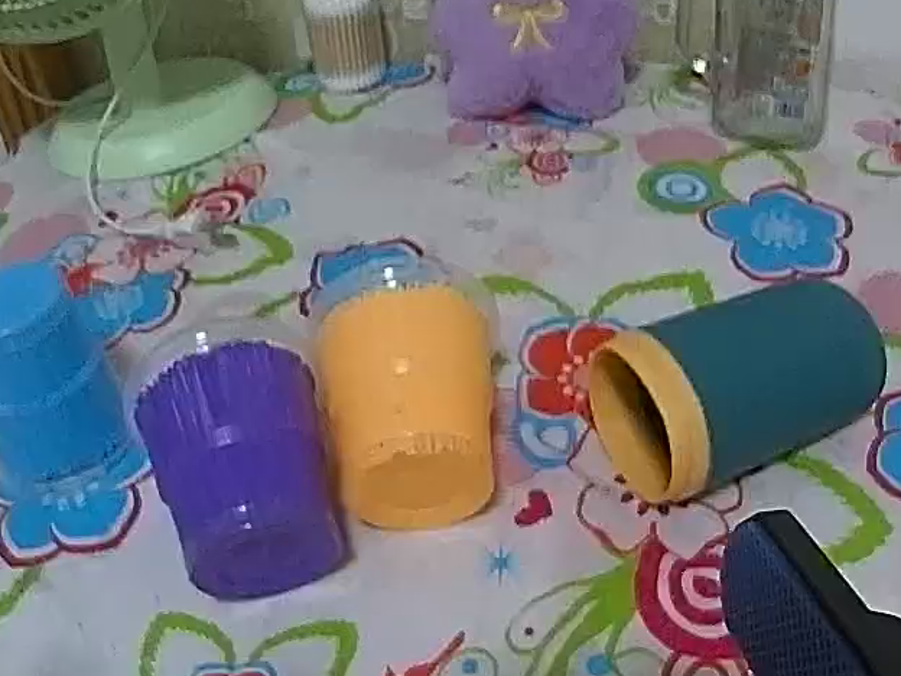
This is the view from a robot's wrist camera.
If the blue cup at [44, 389] were picked up and set down at the purple cup at [246, 468], it would have traveled across the image to the right.
With respect to the purple cup at [246, 468], the orange cup at [409, 403] is positioned to the right in the frame.
